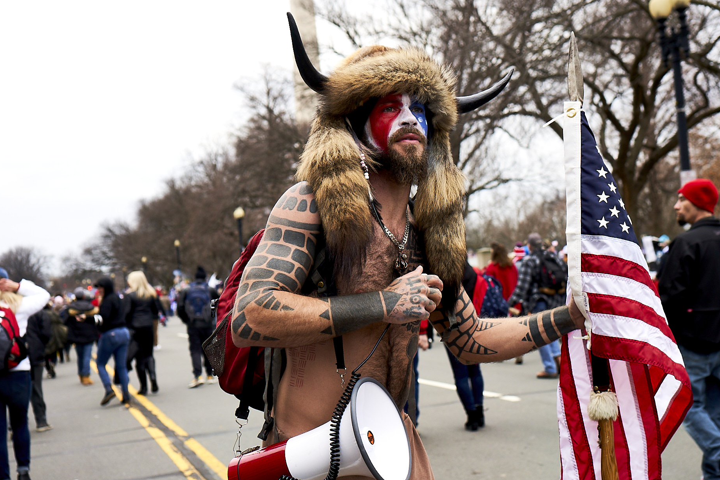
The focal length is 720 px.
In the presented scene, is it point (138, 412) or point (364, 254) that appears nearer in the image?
point (364, 254)

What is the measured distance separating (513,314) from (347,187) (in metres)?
7.74

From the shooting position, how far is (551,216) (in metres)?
56.4

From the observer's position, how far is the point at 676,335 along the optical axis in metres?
4.72

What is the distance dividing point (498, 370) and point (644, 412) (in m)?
8.73

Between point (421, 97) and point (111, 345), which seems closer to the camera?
point (421, 97)

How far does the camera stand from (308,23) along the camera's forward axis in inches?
1360

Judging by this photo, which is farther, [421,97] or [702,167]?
[702,167]

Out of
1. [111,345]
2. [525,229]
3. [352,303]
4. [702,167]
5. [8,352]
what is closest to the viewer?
[352,303]

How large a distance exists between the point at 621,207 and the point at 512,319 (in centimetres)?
52

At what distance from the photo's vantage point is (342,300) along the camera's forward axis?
193cm

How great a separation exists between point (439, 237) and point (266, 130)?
31587 mm

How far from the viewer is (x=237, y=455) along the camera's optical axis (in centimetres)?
213

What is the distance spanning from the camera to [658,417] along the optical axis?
8.51ft

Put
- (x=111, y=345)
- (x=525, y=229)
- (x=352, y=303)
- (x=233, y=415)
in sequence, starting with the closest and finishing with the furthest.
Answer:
(x=352, y=303) → (x=233, y=415) → (x=111, y=345) → (x=525, y=229)

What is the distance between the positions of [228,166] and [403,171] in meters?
46.0

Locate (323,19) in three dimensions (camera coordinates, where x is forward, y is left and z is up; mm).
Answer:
(26982, 1306, 8062)

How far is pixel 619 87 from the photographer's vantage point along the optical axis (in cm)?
2384

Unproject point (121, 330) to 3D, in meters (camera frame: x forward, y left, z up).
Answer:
(10.81, 3.50, -1.34)

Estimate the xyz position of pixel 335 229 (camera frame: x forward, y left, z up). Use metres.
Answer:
(1.96, 0.07, 0.03)

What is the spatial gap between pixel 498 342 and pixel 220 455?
195 inches

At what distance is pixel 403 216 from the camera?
2.26 m

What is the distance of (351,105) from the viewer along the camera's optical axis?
2.17 m
